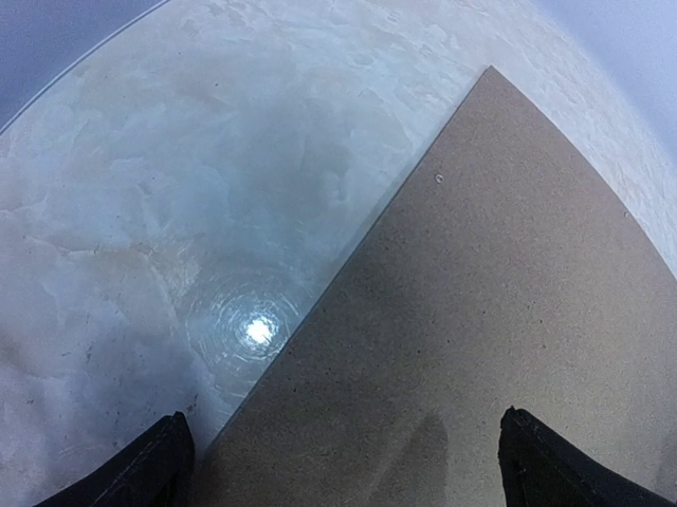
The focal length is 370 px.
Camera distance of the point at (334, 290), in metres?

Roughly 0.125 metres.

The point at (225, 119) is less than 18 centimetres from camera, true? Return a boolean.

True

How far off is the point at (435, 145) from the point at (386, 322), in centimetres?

Estimated: 8.7 centimetres.

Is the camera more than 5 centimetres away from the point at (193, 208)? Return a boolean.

True

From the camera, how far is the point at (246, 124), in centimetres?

It's about 13.5 centimetres away.

